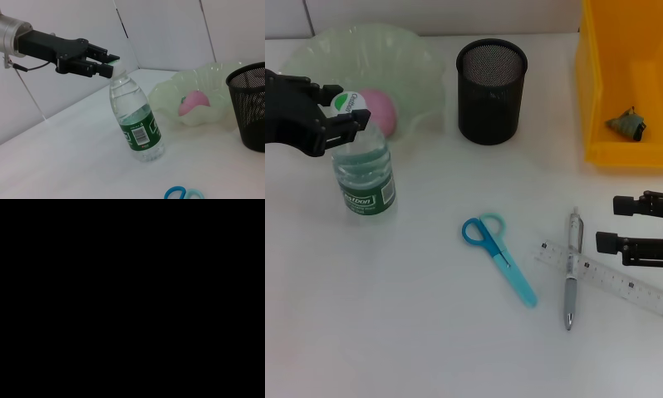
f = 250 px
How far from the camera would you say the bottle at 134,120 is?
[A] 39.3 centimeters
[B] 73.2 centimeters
A
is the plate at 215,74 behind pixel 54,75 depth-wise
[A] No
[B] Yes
A
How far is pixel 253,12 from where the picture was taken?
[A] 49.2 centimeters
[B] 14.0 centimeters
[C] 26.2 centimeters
A
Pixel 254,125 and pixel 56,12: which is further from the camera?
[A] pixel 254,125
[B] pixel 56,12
B
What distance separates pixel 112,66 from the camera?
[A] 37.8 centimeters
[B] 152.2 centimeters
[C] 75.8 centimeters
A
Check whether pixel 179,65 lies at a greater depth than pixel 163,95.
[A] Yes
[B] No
A
